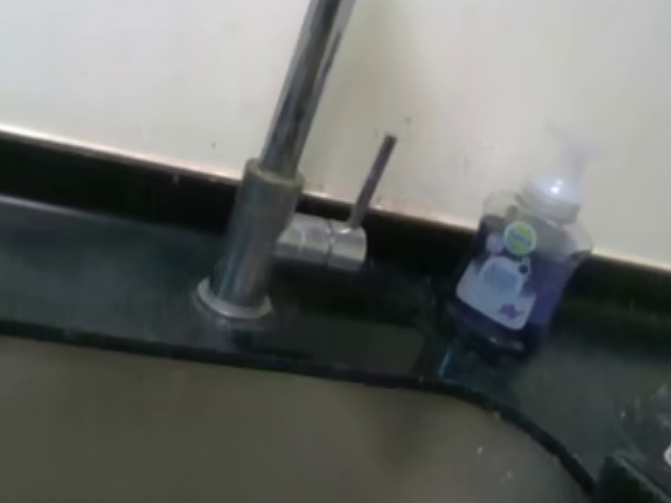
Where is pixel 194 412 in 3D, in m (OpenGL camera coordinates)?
(-0.076, -0.086, -0.361)

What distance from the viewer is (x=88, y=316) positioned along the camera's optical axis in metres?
0.365

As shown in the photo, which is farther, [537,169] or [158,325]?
[537,169]

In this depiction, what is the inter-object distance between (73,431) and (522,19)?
0.403 meters

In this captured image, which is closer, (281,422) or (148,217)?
(281,422)

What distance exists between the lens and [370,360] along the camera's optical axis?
425 millimetres

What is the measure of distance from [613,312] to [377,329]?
0.886 feet

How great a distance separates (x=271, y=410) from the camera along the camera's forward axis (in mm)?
380

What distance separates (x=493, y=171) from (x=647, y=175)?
138 millimetres

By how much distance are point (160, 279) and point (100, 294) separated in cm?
4.4

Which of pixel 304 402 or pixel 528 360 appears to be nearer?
pixel 304 402

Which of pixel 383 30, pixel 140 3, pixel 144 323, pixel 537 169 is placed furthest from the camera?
pixel 537 169

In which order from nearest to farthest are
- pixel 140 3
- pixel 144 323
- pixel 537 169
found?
pixel 144 323 → pixel 140 3 → pixel 537 169

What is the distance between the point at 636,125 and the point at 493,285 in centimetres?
18.8

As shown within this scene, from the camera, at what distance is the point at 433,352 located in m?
0.459

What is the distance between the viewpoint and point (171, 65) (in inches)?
17.71

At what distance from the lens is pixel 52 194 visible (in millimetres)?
453

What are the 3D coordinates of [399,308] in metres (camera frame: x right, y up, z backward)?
(0.044, -0.041, -0.497)

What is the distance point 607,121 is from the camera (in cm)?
55.5

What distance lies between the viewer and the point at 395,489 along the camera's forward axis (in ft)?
1.329

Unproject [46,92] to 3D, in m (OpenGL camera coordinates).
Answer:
(-0.195, 0.107, -0.438)

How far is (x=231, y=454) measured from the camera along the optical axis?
1.211 ft

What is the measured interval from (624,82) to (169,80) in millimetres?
344
